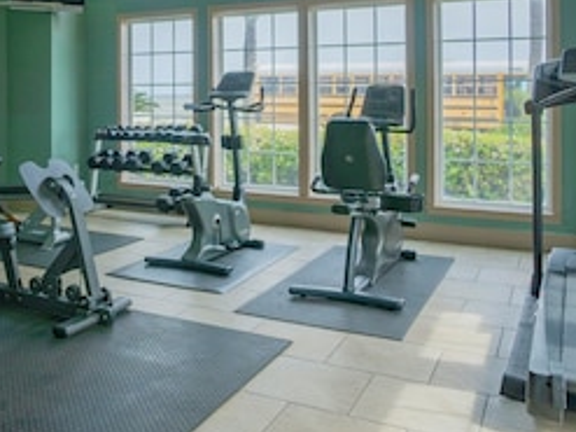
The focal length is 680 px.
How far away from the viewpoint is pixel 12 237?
3979mm

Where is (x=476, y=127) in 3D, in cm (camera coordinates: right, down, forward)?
(156, -80, 624)

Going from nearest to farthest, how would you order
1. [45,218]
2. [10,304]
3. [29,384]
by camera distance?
[29,384]
[10,304]
[45,218]

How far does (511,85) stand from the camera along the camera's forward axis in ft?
20.0

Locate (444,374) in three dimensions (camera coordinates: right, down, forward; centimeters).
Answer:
(66, 69, 341)

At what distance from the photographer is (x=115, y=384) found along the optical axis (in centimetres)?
303

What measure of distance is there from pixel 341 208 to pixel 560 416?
1.94 meters

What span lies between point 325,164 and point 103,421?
2.30 meters

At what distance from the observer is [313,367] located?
3.37m

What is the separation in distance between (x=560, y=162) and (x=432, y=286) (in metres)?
1.93

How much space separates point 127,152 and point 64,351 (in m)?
3.47

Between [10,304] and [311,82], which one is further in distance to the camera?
[311,82]

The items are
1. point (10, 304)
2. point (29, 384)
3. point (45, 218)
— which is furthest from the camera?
point (45, 218)

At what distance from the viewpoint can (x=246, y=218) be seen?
5.65 m

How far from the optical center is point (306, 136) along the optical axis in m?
6.70

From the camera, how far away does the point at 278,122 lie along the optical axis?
684cm

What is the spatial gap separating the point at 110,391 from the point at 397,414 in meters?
1.18

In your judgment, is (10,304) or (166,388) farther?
(10,304)

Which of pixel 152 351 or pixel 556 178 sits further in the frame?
pixel 556 178

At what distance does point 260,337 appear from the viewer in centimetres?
371

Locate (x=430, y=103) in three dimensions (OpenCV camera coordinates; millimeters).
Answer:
(1195, -1014, 6268)

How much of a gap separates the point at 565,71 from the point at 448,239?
2739mm

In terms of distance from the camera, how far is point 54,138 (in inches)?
273
